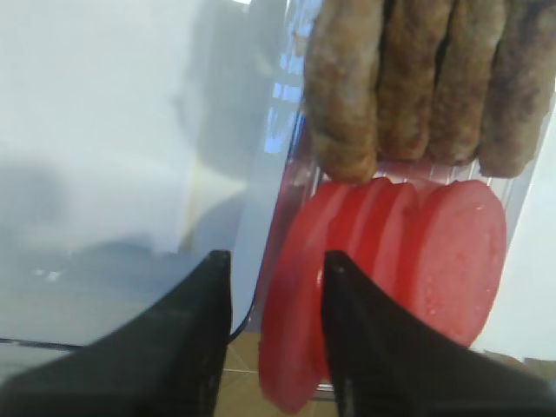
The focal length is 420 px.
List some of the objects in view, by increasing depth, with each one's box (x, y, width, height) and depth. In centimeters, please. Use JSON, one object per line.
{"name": "red tomato slice", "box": [259, 182, 91, 231], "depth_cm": 12.6}
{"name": "red tomato slice", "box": [304, 178, 87, 201], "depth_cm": 13.6}
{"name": "red tomato slice", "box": [354, 183, 65, 112], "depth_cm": 14.2}
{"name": "red tomato slice", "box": [396, 181, 110, 165], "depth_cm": 17.9}

